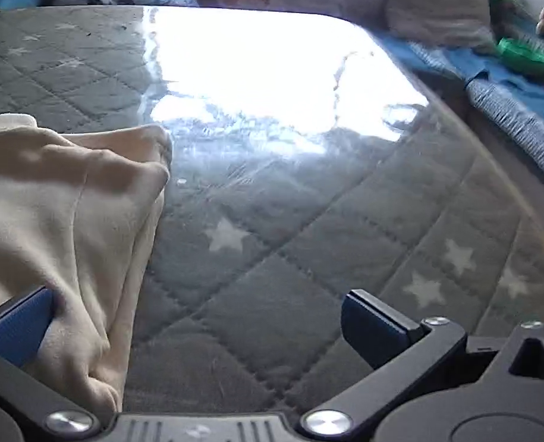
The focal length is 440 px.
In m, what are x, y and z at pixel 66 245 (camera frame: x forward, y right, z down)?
(0.161, -0.080, 0.011)

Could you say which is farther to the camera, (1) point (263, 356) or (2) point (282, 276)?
(2) point (282, 276)

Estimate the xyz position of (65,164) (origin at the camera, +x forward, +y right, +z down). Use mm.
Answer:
(194, -98, -26)

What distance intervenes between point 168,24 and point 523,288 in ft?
1.44

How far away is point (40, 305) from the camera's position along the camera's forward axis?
4.73 inches

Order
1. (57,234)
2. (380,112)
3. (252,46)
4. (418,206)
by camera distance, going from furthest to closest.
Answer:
(252,46)
(380,112)
(418,206)
(57,234)

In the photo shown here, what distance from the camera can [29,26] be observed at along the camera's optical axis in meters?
0.42

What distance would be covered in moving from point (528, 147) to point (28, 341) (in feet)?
4.83

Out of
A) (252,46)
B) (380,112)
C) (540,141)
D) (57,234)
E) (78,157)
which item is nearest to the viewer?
(57,234)

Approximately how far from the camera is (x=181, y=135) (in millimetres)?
278

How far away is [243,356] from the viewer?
0.17 m

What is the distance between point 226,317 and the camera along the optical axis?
177mm

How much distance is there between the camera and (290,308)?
18.7cm

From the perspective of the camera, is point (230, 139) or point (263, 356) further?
point (230, 139)

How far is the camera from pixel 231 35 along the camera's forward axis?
1.495 ft

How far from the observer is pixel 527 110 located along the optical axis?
4.333 feet

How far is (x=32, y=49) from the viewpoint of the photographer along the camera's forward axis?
0.37 m

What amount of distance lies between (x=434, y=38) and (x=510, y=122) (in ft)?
2.25

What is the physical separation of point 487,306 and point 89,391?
18.6cm

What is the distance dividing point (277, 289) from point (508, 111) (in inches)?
57.88

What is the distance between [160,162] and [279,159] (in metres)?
0.08

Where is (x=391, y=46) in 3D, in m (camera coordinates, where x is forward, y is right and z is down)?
(1.656, 0.506, -0.692)

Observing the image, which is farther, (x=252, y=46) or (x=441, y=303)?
(x=252, y=46)
